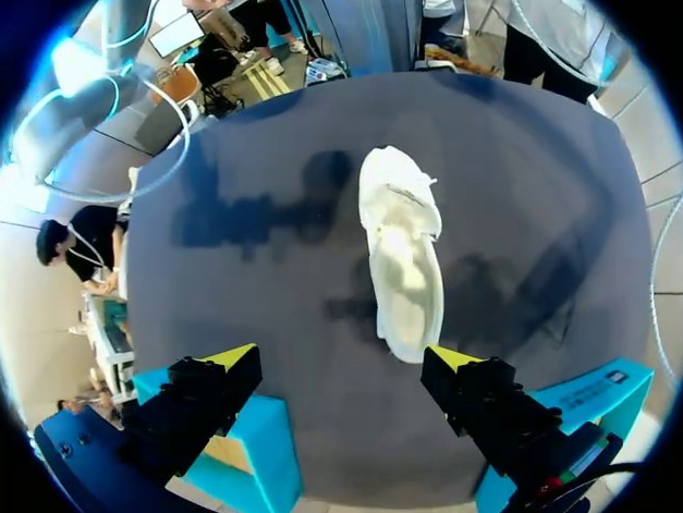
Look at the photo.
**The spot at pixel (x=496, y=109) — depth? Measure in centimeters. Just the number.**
30.4

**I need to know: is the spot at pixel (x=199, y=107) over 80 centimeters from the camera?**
Yes.

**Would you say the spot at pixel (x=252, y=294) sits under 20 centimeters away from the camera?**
No.

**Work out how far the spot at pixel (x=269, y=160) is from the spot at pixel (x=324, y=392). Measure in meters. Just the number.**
0.435

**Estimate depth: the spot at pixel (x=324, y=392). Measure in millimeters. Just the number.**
340

